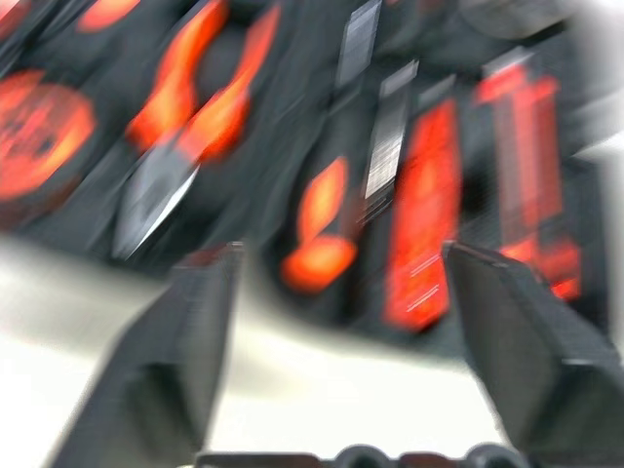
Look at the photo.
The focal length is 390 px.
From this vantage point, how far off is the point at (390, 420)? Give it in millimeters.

125mm

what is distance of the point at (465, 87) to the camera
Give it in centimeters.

18.0cm

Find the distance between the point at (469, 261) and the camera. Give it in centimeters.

8.9cm

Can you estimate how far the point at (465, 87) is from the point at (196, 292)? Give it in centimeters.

16.4cm

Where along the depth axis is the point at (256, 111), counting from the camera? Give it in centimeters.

15.9cm

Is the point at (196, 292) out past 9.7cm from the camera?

no

